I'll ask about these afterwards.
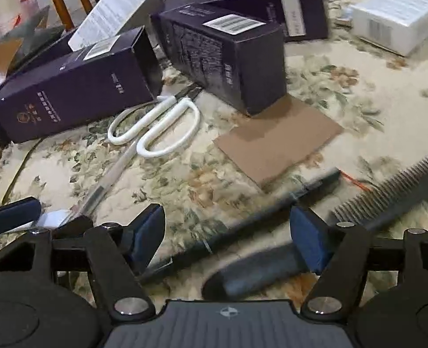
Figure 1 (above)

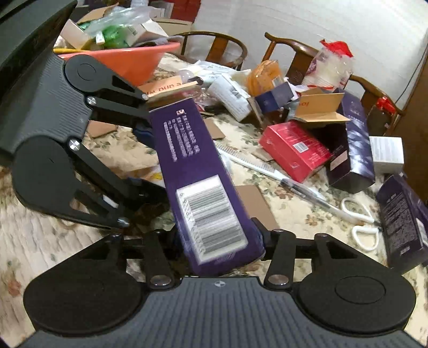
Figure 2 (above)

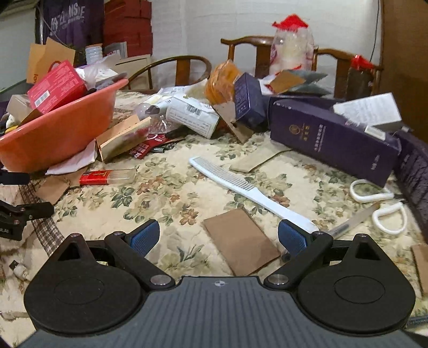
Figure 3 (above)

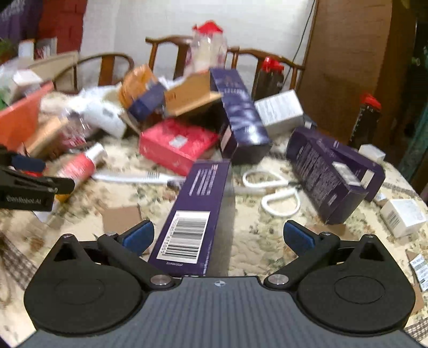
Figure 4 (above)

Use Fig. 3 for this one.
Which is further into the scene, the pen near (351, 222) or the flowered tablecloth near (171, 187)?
The flowered tablecloth.
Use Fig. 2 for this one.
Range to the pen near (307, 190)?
23.7 cm.
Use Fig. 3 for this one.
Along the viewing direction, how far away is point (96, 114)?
26.2 cm.
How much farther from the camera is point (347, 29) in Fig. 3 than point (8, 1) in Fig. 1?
44.8 cm.
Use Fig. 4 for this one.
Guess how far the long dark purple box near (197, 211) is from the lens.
12.3 cm.
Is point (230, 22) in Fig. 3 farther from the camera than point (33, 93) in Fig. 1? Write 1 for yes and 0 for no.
1
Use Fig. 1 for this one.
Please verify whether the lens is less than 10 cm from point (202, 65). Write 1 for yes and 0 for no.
0
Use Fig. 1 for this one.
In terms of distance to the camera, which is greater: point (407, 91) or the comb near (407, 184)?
Point (407, 91).
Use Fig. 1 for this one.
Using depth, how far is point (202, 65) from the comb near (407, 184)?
17.5 cm.
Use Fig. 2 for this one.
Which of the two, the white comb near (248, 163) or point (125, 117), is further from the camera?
The white comb near (248, 163).
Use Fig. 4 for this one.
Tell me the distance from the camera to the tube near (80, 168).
20.1 cm.
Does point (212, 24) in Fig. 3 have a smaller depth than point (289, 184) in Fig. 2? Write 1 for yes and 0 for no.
0
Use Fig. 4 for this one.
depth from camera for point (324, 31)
89.6 cm.
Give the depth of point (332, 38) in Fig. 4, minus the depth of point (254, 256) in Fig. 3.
68.2 cm.
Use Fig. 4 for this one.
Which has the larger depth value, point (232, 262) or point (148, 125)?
Point (148, 125).
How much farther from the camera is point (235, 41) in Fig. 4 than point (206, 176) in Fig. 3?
89.1 cm.
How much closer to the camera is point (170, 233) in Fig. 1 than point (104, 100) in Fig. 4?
10.1 cm.
